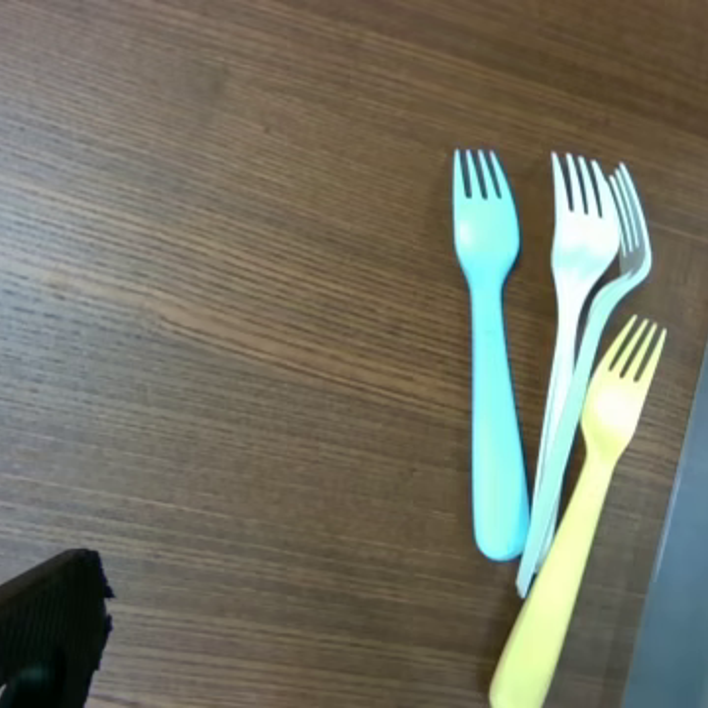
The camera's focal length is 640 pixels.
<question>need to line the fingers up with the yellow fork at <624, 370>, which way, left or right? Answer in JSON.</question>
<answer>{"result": "right"}</answer>
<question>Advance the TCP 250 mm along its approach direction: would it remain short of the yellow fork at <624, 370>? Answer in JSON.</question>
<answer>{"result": false}</answer>
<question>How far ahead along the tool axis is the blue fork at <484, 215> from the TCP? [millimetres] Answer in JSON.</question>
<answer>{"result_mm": 171}</answer>
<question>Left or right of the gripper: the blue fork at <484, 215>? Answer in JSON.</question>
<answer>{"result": "right"}</answer>
